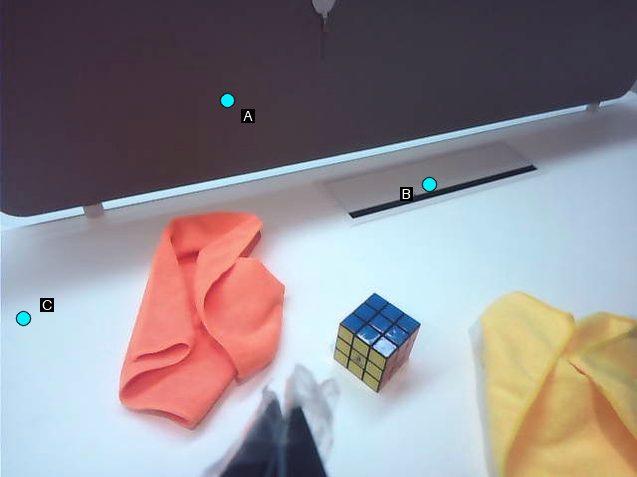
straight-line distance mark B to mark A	13.3 inches.
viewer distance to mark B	28.5 inches.
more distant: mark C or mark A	Mark A.
